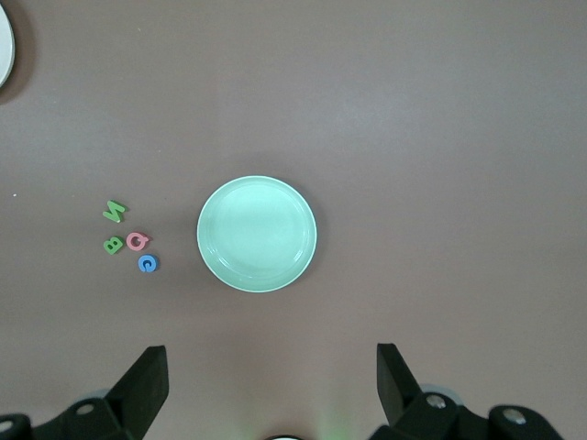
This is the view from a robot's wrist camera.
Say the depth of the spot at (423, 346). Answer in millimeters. 649 millimeters
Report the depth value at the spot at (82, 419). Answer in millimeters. 99 millimeters
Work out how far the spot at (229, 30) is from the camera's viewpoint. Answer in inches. 22.1 inches
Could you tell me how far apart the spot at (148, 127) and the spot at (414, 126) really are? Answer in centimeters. 44.1 centimeters
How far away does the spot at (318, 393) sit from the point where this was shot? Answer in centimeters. 66.8 centimeters
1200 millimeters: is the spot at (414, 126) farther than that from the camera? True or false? false
